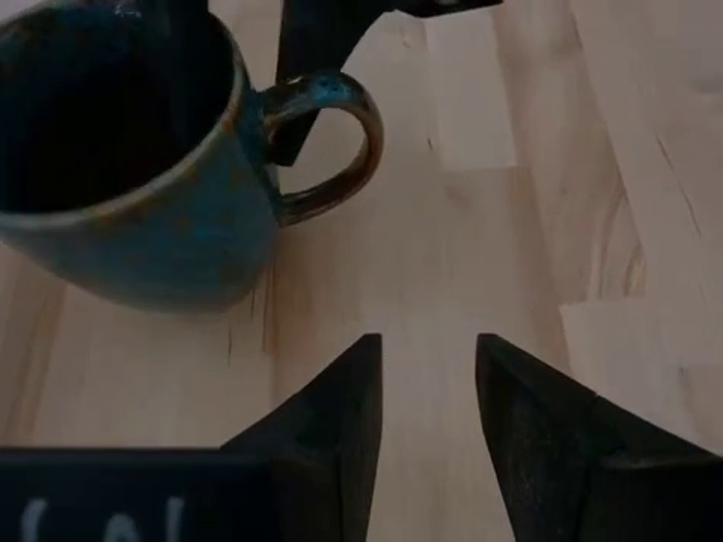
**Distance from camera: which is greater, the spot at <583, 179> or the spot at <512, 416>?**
the spot at <583, 179>

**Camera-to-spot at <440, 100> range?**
approximately 28.0 cm

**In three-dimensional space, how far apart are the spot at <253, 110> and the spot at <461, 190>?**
approximately 13.1 cm

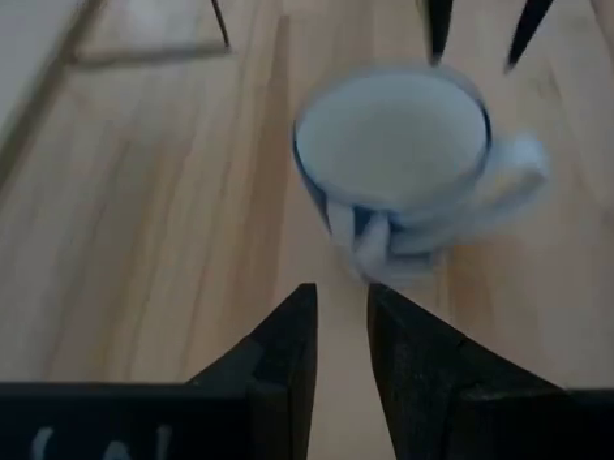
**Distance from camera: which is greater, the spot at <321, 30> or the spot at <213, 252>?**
the spot at <321, 30>

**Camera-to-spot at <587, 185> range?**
approximately 27.2 cm

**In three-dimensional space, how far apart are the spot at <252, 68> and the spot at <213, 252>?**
approximately 19.0 cm

